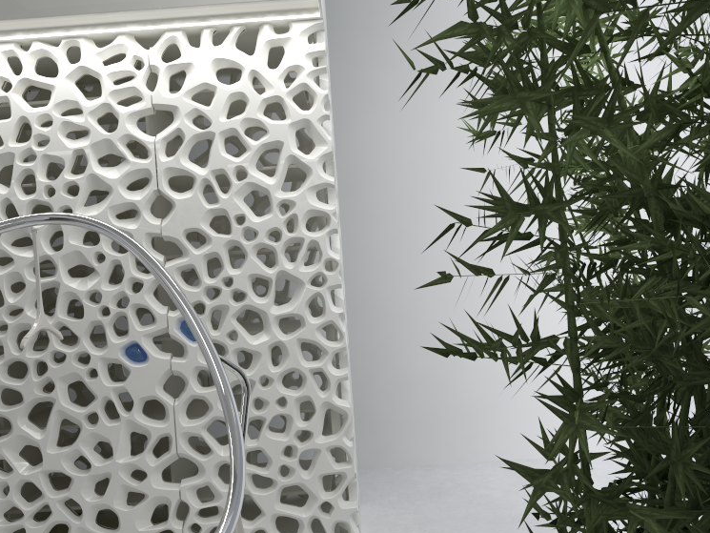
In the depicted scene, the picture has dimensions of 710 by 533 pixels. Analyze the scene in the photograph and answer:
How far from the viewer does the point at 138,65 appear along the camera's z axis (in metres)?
5.51

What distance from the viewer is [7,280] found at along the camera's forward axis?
4797 millimetres

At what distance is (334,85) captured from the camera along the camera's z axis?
7.04 m

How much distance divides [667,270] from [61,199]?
3640 millimetres

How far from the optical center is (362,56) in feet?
23.1

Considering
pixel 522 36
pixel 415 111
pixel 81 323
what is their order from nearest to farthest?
pixel 522 36, pixel 81 323, pixel 415 111

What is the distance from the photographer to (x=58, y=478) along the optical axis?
576 centimetres

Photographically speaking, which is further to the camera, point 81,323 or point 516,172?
point 516,172

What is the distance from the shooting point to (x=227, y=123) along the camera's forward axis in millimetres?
4776

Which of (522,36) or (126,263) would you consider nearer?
(522,36)

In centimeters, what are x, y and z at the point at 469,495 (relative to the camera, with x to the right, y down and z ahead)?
(82, 165, 609)

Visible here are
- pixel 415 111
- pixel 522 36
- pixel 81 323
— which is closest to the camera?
pixel 522 36

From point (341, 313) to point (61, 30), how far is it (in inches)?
88.0

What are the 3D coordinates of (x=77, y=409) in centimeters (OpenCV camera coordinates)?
(-158, 82, 480)

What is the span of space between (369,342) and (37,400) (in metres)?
2.96

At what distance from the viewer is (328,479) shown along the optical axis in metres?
5.24

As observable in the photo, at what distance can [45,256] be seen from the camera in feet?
15.7

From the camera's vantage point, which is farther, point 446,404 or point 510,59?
point 446,404

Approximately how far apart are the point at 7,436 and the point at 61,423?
31 centimetres

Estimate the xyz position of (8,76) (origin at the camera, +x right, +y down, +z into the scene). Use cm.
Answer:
(-197, -107, 477)

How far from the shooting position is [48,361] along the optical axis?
4.78m

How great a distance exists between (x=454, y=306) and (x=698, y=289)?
519 cm

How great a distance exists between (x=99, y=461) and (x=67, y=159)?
1730 millimetres
